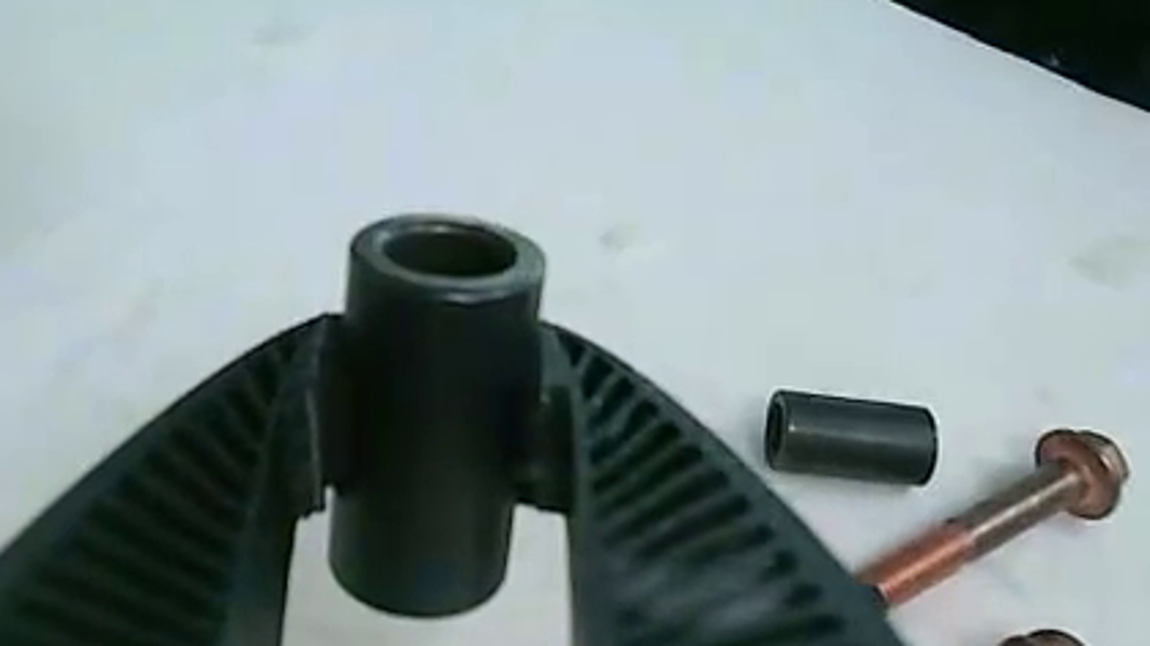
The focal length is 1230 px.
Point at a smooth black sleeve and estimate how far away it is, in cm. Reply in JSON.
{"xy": [428, 425], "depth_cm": 11.0}
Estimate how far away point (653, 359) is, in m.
0.312
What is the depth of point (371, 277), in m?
0.109
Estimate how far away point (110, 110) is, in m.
0.383
